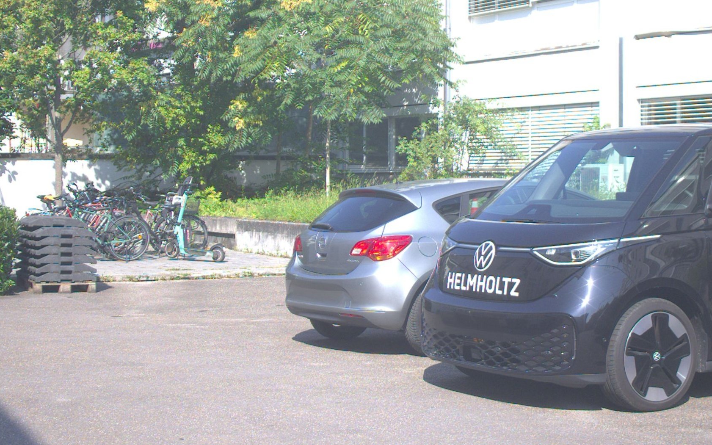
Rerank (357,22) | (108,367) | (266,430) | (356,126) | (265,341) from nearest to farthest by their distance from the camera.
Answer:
(266,430) < (108,367) < (265,341) < (357,22) < (356,126)

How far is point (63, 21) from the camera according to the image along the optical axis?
27.0 metres

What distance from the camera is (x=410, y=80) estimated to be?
101 feet

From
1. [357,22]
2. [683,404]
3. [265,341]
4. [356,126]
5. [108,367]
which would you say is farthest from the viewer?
[356,126]

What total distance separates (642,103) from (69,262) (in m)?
10.8

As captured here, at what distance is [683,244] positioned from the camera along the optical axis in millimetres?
9309

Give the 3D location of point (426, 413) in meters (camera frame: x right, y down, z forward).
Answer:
(0.46, 1.24, 9.47)

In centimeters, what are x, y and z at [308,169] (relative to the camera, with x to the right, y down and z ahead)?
(-110, -122, 3344)

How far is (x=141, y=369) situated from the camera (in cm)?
1133

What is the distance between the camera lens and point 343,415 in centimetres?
938

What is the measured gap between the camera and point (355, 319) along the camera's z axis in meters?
12.0

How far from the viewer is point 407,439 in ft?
27.9

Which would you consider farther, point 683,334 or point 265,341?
point 265,341

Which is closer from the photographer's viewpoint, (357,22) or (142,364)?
(142,364)

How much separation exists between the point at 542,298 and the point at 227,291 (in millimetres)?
10200

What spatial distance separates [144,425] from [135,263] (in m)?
14.0

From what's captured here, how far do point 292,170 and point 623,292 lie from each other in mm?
22174

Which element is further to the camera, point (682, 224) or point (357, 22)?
point (357, 22)

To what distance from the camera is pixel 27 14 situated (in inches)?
1023

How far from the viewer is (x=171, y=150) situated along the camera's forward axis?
97.2 feet

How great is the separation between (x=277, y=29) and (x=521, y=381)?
17.6 m

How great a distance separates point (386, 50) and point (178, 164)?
5.76m

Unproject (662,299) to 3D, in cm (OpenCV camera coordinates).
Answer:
(200, 50, 952)
